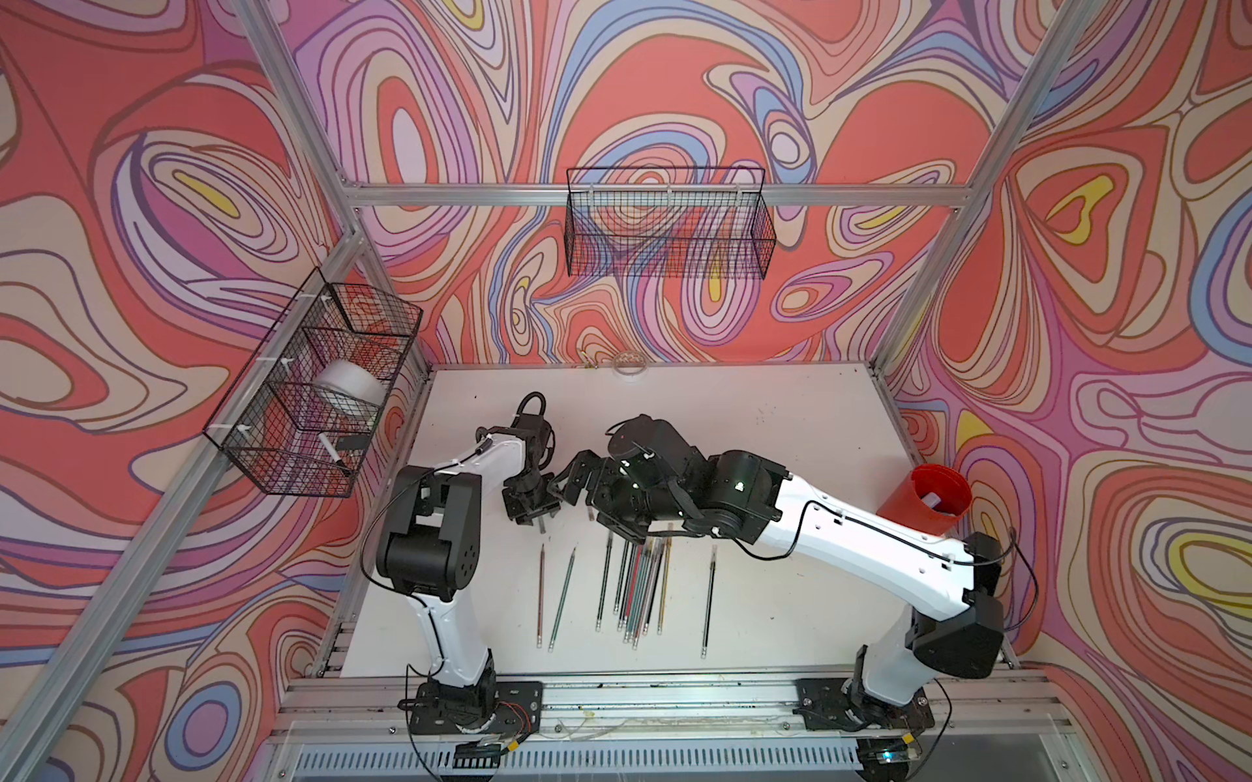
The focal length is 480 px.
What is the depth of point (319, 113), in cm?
80.3
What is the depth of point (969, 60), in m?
0.771
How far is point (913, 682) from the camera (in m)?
0.564
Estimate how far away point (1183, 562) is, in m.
0.581
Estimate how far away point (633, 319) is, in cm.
117.2
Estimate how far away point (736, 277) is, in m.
1.086
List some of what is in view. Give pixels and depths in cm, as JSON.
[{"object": "green pencil", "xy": [553, 633], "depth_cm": 82.2}, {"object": "white tape roll", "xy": [352, 378], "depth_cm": 75.2}, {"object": "black pencil", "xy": [707, 633], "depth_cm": 82.2}]
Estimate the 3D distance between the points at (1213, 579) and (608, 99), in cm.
105.8
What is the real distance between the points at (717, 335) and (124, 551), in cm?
108.6
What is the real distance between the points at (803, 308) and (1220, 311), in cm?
67.1
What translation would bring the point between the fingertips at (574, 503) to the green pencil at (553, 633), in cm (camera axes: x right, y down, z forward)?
-5.7, 25.6, 16.9
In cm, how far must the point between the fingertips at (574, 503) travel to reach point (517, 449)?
12.2
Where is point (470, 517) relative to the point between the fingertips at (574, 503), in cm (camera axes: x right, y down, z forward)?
-9.9, -0.9, -13.1
